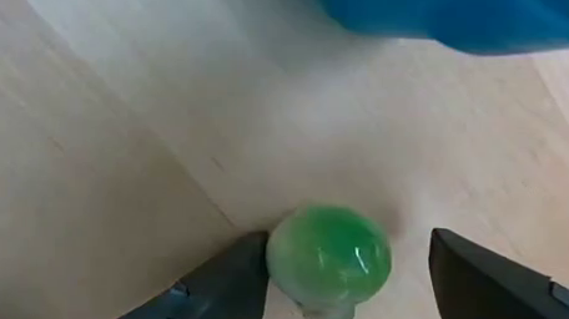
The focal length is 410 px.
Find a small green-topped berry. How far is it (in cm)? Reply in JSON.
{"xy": [328, 257], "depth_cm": 9.3}
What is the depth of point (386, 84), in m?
0.108
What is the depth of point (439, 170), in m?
0.115
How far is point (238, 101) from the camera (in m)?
0.101
